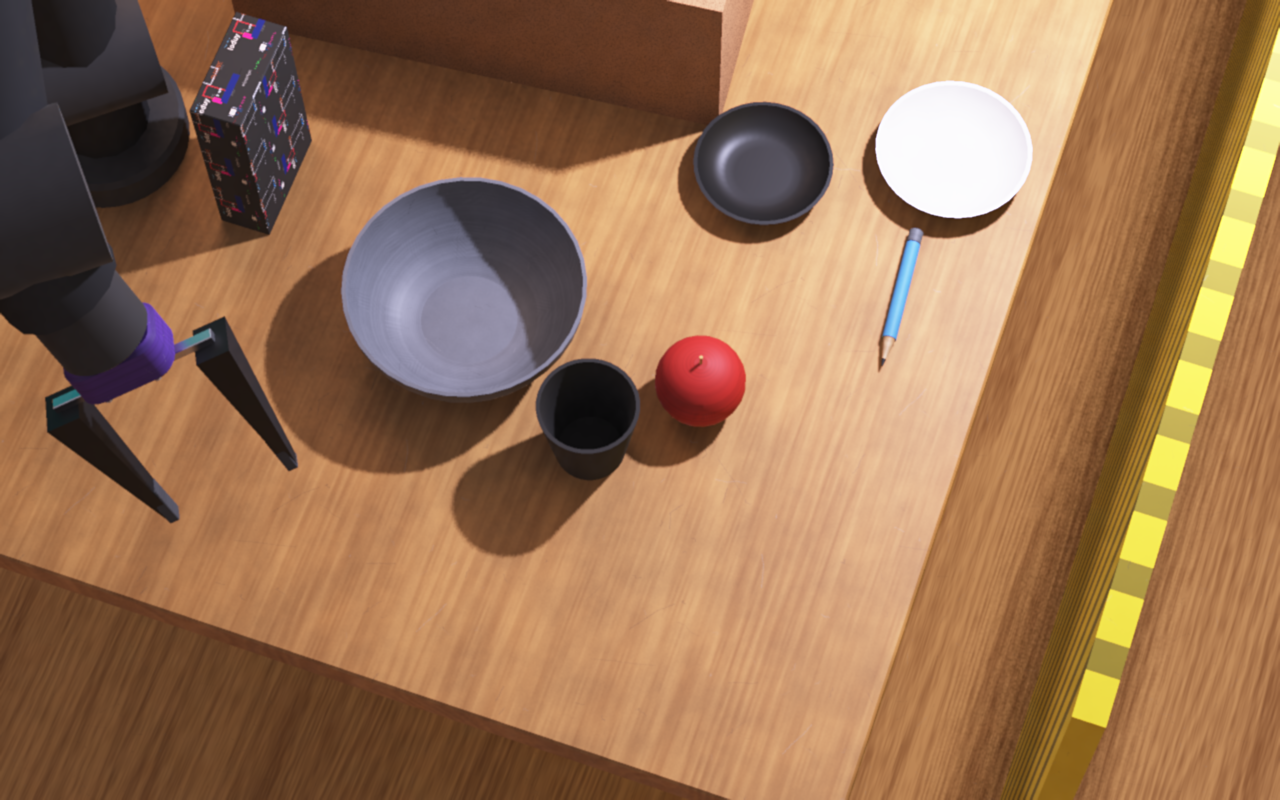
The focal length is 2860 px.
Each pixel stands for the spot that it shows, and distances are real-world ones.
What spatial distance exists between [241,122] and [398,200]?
151 mm

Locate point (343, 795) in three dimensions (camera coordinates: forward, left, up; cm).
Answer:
(301.2, 31.2, -41.6)

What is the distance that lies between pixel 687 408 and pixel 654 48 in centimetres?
28.4

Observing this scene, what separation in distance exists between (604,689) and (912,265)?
413 millimetres

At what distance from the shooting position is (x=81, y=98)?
2.120 metres

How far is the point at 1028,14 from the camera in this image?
231.1 cm

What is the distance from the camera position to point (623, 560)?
2.117 metres

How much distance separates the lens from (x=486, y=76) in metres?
2.289

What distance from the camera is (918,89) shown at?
225.7 centimetres

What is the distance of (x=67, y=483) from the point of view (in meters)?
2.146

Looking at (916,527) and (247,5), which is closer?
(916,527)

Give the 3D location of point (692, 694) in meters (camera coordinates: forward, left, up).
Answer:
(2.074, -0.038, -0.213)

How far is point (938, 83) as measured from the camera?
2259 mm

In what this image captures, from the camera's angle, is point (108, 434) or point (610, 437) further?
point (610, 437)

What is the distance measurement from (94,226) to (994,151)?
0.864 meters

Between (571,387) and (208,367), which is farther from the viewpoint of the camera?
(571,387)

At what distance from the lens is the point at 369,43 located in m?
2.289
